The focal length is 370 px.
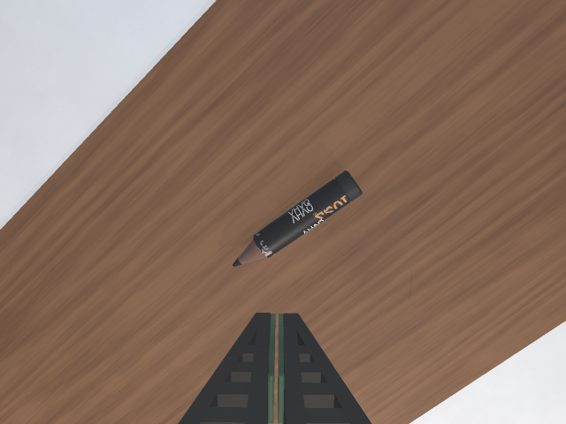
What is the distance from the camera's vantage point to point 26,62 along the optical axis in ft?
0.711

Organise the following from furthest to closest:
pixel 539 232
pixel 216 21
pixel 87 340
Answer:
pixel 87 340 > pixel 539 232 > pixel 216 21

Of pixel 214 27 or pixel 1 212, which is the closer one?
pixel 214 27

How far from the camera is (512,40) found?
0.202 meters

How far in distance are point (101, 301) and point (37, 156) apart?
101 millimetres

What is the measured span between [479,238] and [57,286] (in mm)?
275

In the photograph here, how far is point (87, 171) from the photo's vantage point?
22.9 centimetres

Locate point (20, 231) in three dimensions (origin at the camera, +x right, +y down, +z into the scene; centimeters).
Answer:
(-16.9, 1.3, 24.1)

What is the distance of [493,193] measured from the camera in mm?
223

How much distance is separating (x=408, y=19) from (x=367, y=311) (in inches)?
6.89

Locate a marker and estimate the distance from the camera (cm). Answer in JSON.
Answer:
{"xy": [301, 218], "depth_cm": 21.4}

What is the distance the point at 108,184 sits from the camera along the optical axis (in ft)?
0.758

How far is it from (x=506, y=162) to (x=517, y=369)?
143mm

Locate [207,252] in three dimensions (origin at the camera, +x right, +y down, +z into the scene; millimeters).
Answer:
(-48, 26, 240)

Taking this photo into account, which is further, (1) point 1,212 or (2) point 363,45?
(1) point 1,212

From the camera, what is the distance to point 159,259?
242 millimetres

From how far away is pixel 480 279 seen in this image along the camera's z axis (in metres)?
0.237

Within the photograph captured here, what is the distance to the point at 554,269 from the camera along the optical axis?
9.19 inches
